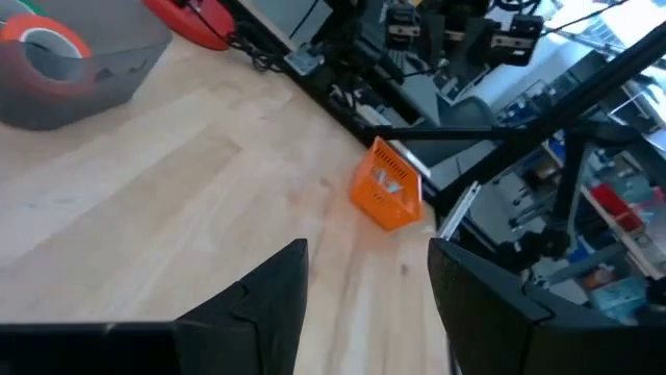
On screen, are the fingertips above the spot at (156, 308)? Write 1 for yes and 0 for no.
1
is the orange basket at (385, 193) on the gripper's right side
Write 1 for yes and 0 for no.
1
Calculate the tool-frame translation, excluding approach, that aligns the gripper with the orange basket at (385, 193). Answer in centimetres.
6.2 cm right and 11.7 cm down
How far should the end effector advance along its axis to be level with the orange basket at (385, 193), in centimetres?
36.9 cm
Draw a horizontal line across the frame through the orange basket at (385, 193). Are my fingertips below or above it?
below
